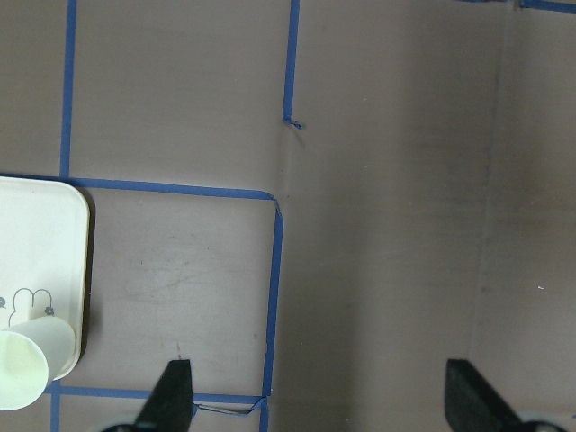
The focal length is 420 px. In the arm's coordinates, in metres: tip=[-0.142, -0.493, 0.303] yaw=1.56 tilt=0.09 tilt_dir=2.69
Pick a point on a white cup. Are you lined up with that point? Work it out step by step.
White cup: at (37, 346)
Going straight down, the gripper lands at: (293, 258)
Gap right in the picture ~ -0.244 m
Gap up in the picture ~ -0.068 m
Picture right, in the arm's axes = (cos(yaw), sin(yaw)) = (cos(1.56), sin(1.56)) = (0.011, 1.000)
Picture up, in the arm's axes = (-sin(yaw), cos(yaw)) = (-1.000, 0.011)
Move = gap right * picture right + gap up * picture up = -0.244 * (0.011, 1.000) + (-0.068) * (-1.000, 0.011) = (0.065, -0.245) m
Target = tip + move = (-0.142, -0.493) + (0.065, -0.245) = (-0.077, -0.738) m
Length of the move = sqrt(0.065**2 + (-0.245)**2) = 0.253 m
Lined up (within 0.02 m)? 0.253 >= 0.02, so no
